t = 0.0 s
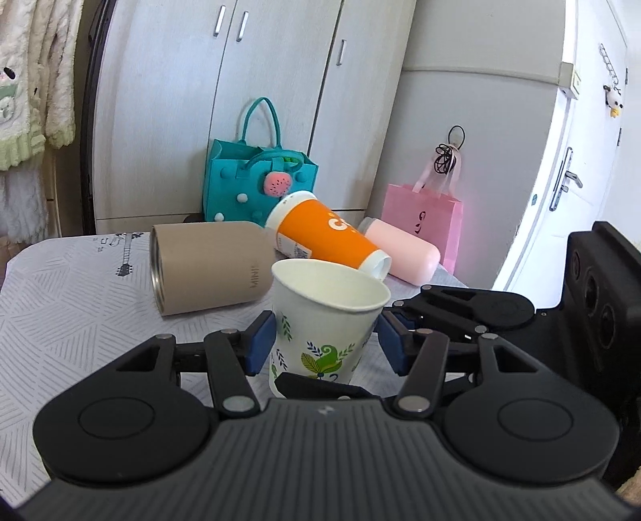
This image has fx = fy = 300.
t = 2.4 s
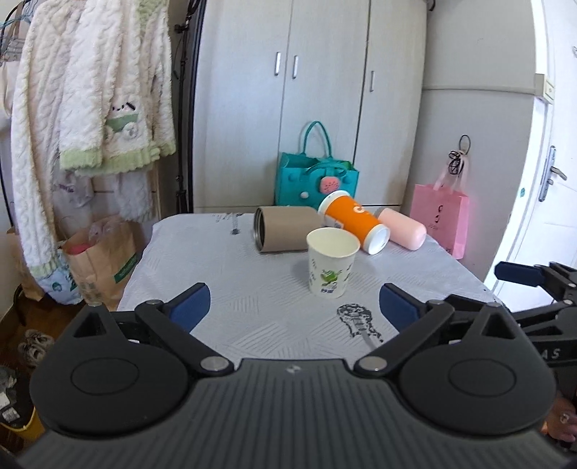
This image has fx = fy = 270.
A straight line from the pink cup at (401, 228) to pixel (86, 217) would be 52.8 in long.
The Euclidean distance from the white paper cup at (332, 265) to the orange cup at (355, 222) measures 7.4 in.
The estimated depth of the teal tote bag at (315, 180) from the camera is 36.9 in.
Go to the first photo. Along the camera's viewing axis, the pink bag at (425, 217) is 37.3 in out.
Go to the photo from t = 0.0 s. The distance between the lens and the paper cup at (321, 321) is 5.1 in.
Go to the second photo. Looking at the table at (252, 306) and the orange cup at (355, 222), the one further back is the orange cup.
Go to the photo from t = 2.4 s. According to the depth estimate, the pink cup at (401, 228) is 20.3 in from the camera.
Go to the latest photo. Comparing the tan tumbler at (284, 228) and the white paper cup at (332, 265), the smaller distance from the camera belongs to the white paper cup.
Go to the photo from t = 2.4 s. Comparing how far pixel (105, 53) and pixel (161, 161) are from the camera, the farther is pixel (161, 161).
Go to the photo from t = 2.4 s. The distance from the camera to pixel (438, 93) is 41.2 in.
